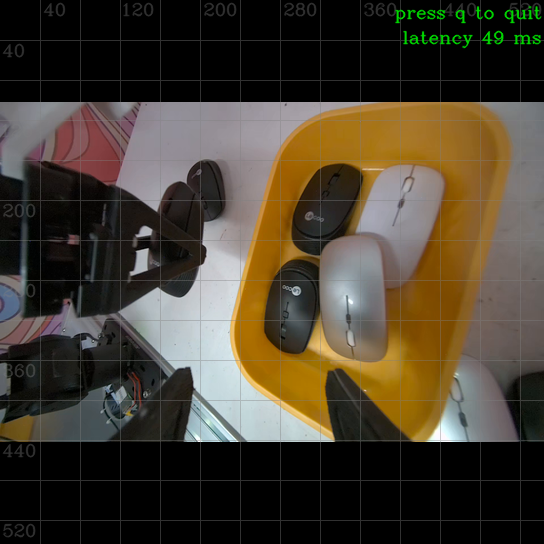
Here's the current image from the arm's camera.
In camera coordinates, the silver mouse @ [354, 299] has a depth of one hundred seventy-two millimetres.
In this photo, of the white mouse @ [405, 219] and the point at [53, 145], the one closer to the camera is the white mouse @ [405, 219].
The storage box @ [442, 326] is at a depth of one hundred thirty-two millimetres.
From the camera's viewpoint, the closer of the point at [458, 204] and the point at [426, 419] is the point at [426, 419].
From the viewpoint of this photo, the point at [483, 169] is one hundred thirty-one millimetres away.
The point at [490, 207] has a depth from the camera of one hundred eighteen millimetres.
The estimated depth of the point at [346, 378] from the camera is eighty-two millimetres.
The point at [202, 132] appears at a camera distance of three hundred fifty-one millimetres.
